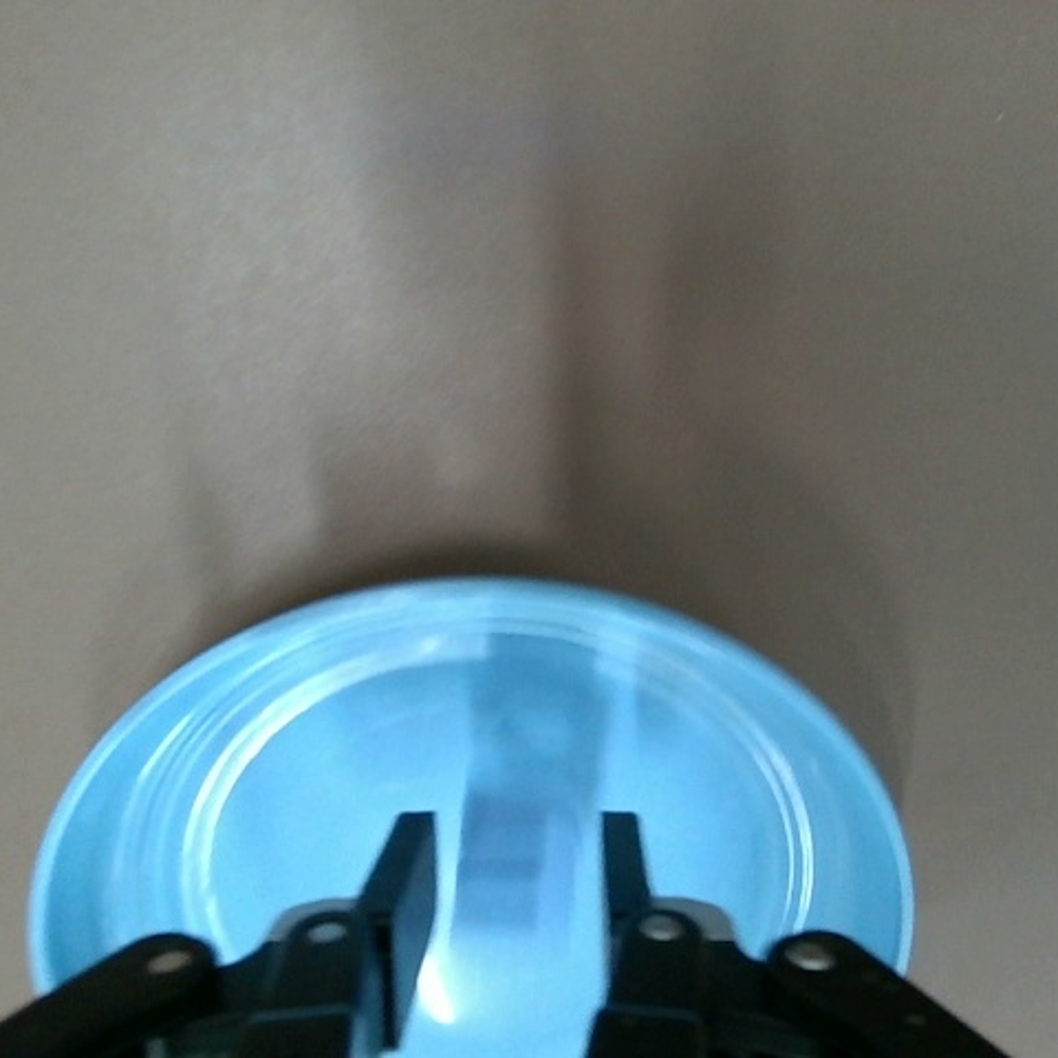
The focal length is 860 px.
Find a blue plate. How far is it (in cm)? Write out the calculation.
Pixel: (514, 710)
Endpoints: (54, 818), (895, 818)
Span in pixels = 895 − 54 = 841 px
True span ≈ 17.2 cm
Depth = focal length × true span ÷ span in pixels = 860 × 17.2 ÷ 841 = 17.6 cm
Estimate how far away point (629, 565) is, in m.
0.184
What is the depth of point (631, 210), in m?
0.160
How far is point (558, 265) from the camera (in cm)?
16.3
